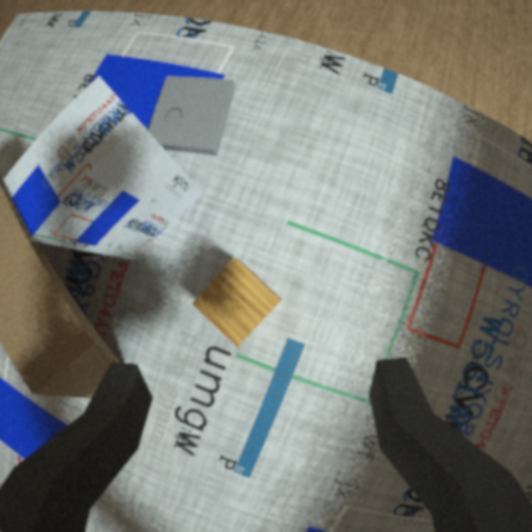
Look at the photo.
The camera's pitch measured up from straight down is 5°.
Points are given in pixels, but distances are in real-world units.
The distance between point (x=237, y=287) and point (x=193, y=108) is 154 mm.
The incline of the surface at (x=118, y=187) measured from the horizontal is 90°.
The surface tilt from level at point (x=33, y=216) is 0°.
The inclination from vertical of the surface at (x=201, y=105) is 90°.
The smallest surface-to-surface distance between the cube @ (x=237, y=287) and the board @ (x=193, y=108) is 89 mm.
